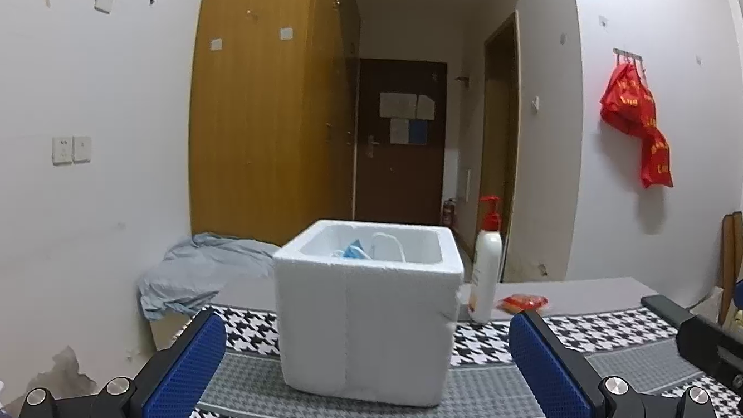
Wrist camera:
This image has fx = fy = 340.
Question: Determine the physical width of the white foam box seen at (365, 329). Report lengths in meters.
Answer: ~0.172m.

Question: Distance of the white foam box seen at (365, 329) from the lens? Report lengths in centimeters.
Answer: ~30.9cm.

